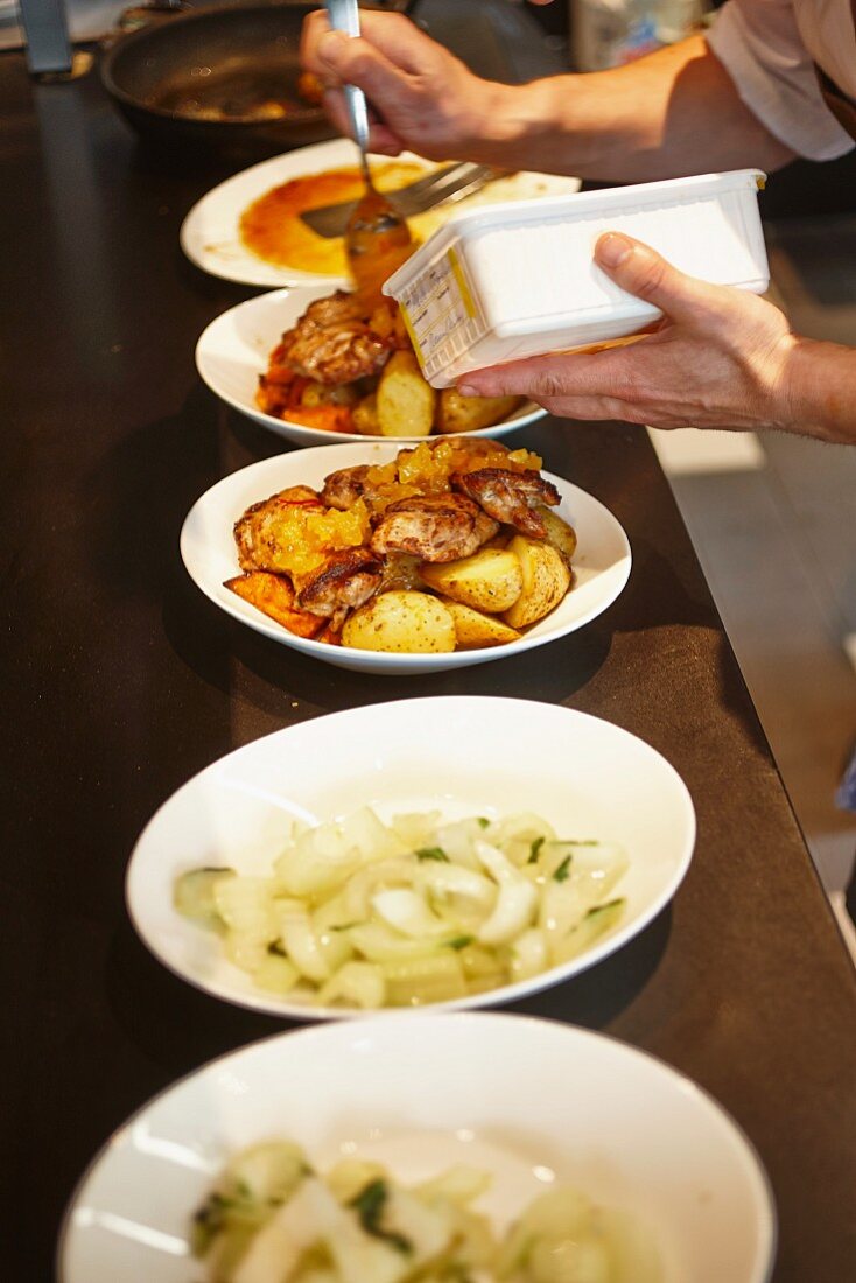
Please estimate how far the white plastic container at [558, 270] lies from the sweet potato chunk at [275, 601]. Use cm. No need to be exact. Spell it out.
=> twenty-one centimetres
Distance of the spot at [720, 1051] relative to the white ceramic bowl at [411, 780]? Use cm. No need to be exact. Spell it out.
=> eighteen centimetres
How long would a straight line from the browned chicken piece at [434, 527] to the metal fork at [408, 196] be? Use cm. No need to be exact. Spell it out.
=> fifty-seven centimetres
